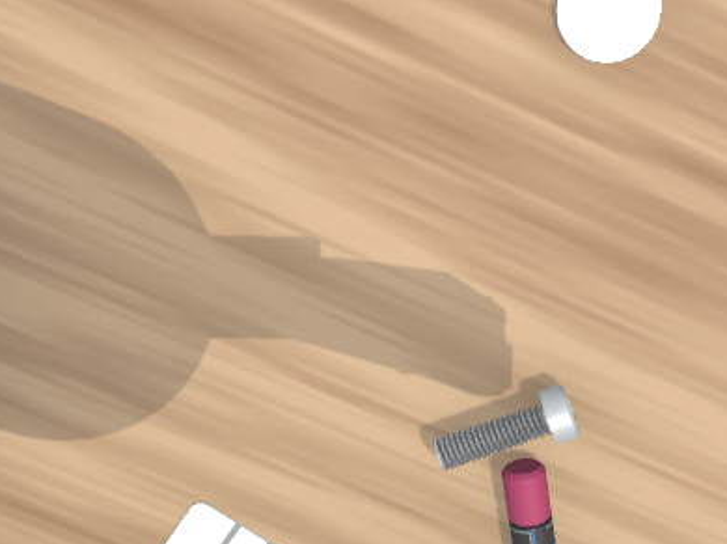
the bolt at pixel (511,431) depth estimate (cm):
20.5
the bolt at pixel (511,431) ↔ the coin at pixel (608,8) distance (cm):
9.2
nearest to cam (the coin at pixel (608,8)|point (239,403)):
coin at pixel (608,8)
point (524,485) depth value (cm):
20.7
